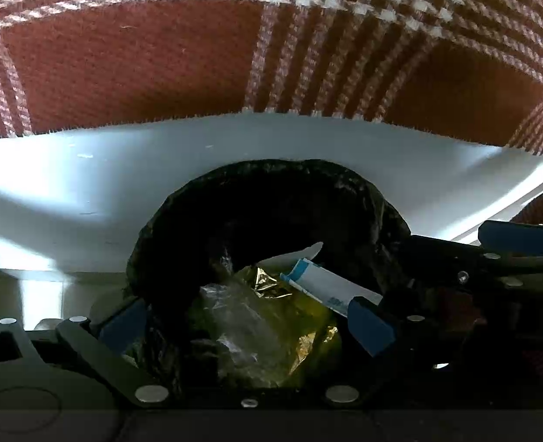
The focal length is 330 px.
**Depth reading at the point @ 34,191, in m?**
0.303 meters

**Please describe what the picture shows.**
The picture shows dark gripper fingers over an opening lined with black plastic that contains crumpled wrappers, with a white surface and a reddish-brown cloth with white stripes above it.

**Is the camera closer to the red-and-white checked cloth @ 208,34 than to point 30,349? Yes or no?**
no

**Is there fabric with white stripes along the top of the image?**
Yes, reddish-brown fabric with white stripes runs along the top of the image.

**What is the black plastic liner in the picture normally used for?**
Holding rubbish for disposal

